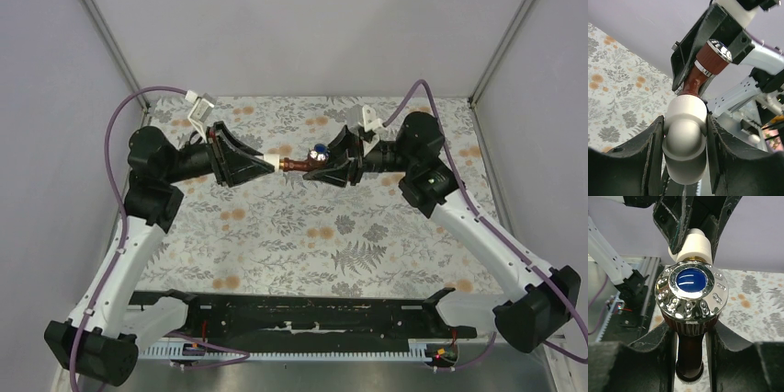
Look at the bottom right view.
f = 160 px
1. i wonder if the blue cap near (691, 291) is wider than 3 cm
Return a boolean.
False
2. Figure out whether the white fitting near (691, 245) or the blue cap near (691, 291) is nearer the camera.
The blue cap.
